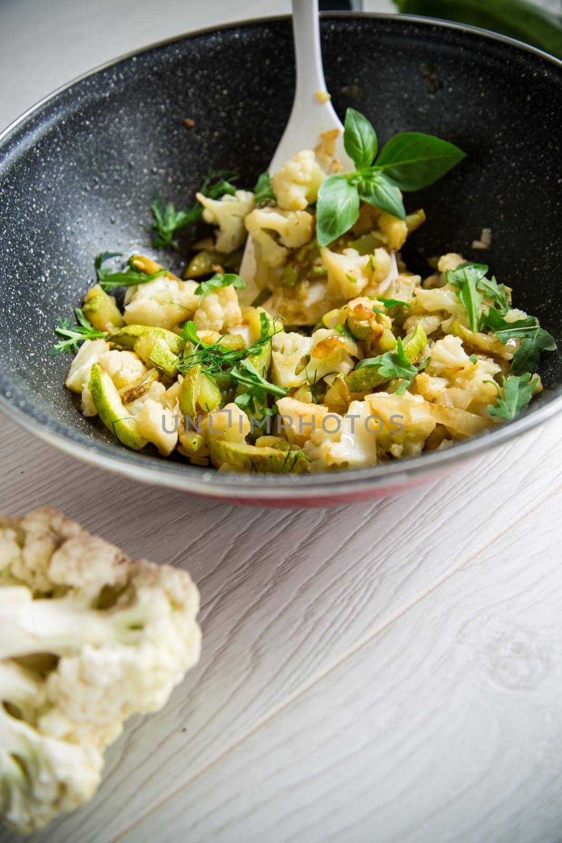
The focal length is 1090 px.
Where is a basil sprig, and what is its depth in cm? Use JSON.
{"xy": [378, 177], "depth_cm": 62.7}
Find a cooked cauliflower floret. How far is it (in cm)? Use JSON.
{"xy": [343, 440], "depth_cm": 52.4}
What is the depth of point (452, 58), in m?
0.632
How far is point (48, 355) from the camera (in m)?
0.571
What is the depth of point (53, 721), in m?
0.447
